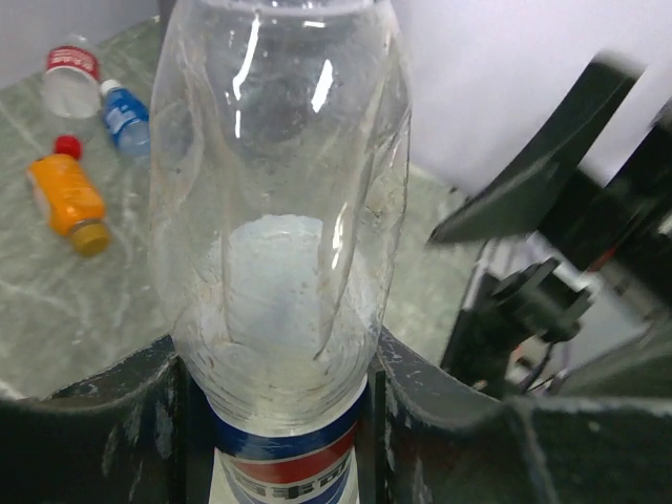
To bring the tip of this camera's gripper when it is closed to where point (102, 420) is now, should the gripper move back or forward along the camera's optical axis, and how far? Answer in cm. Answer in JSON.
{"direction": "back", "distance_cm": 9.3}

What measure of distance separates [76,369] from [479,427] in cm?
49.0

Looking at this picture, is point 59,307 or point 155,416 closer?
point 155,416

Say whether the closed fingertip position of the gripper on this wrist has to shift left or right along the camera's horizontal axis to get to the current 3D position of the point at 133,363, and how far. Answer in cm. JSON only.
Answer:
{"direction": "left", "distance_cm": 2.6}

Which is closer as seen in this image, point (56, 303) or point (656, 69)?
point (56, 303)

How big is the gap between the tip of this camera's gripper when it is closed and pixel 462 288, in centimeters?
55.4

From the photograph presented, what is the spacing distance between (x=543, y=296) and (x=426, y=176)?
1.103 ft

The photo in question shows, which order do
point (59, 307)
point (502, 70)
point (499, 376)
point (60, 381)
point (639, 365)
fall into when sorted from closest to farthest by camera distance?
1. point (639, 365)
2. point (60, 381)
3. point (59, 307)
4. point (499, 376)
5. point (502, 70)

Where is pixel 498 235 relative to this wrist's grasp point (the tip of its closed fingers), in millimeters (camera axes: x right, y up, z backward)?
(105, 27, -110)

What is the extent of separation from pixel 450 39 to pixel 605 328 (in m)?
0.49

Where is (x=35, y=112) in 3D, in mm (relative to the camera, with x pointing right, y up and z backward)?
(-417, 193, -600)

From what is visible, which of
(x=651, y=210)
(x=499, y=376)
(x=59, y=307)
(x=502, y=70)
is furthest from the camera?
(x=502, y=70)

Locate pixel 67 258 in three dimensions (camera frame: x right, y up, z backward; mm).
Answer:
(-307, -8, -498)

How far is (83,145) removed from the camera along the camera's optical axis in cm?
59.5

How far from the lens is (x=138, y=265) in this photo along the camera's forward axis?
522 mm

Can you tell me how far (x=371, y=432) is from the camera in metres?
0.10

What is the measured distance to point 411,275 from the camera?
64.8 cm

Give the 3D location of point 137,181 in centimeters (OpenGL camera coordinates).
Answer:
(-26.6, 9.5, -58.9)

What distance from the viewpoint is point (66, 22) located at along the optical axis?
2.138ft

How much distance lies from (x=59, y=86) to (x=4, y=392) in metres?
0.41

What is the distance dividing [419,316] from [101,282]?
396mm

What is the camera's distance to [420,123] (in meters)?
0.79

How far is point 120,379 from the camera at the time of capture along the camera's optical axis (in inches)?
3.13

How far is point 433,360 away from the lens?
0.58 meters

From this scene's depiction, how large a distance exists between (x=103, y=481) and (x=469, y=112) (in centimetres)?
76.5

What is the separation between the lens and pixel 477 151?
2.547 ft

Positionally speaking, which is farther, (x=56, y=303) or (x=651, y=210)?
(x=56, y=303)
